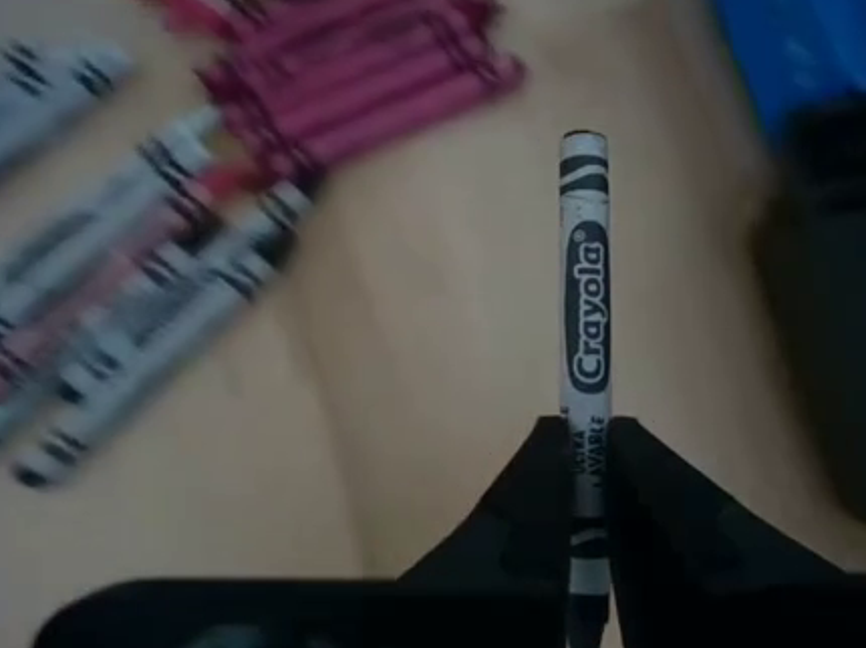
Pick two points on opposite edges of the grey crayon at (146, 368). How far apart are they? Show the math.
Real size ≈ 10.1 cm
Edge pixels: (37, 486), (307, 196)
Size in the image = √((307 - 37)² + (486 - 196)²) = 396 px
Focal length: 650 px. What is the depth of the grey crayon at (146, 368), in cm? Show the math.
Depth = focal length · real size / size in the image = 650 · 10.1 / 396 = 16.6 cm
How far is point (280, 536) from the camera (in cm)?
16.6
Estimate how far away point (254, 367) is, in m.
0.176
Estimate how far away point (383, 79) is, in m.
0.192
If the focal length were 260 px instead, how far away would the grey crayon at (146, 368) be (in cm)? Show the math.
Depth = focal length · real size / size in the image = 260 · 10.1 / 396 = 6.6 cm
